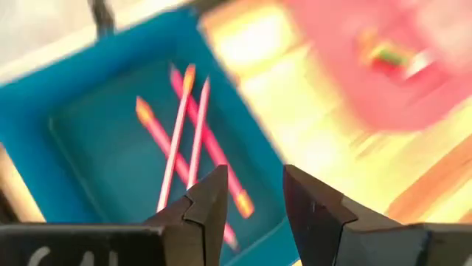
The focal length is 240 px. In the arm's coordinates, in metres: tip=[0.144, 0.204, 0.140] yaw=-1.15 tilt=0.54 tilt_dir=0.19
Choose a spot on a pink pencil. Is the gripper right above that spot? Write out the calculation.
Pink pencil: at (241, 199)
Where the gripper would land: (228, 177)
Gap right in the picture: about 0.014 m
Gap up in the picture: about -0.023 m
Picture right, in the arm's axes = (cos(yaw), sin(yaw)) = (cos(-1.15), sin(-1.15)) = (0.408, -0.913)
Picture up, in the arm's axes = (-sin(yaw), cos(yaw)) = (0.913, 0.408)
Move = gap right * picture right + gap up * picture up = 0.014 * (0.408, -0.913) + (-0.023) * (0.913, 0.408) = (-0.015, -0.022) m
New position = tip + move = (0.144, 0.204) + (-0.015, -0.022) = (0.129, 0.182) m
Distance to move = sqrt((-0.015)^2 + (-0.022)^2) = 0.027 m
Lined up (within 0.02 m)? 0.027 >= 0.02, so no
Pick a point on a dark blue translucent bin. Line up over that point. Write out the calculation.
Dark blue translucent bin: at (87, 156)
Where the gripper would land: (228, 177)
Gap right in the picture: about -0.147 m
Gap up in the picture: about 0.022 m
Picture right, in the arm's axes = (cos(yaw), sin(yaw)) = (cos(-1.15), sin(-1.15)) = (0.408, -0.913)
Picture up, in the arm's axes = (-sin(yaw), cos(yaw)) = (0.913, 0.408)
Move = gap right * picture right + gap up * picture up = -0.147 * (0.408, -0.913) + 0.022 * (0.913, 0.408) = (-0.040, 0.143) m
New position = tip + move = (0.144, 0.204) + (-0.040, 0.143) = (0.104, 0.347) m
Distance to move = sqrt((-0.040)^2 + 0.143^2) = 0.148 m
Lined up before moving (within 0.02 m)? 0.148 >= 0.02, so no
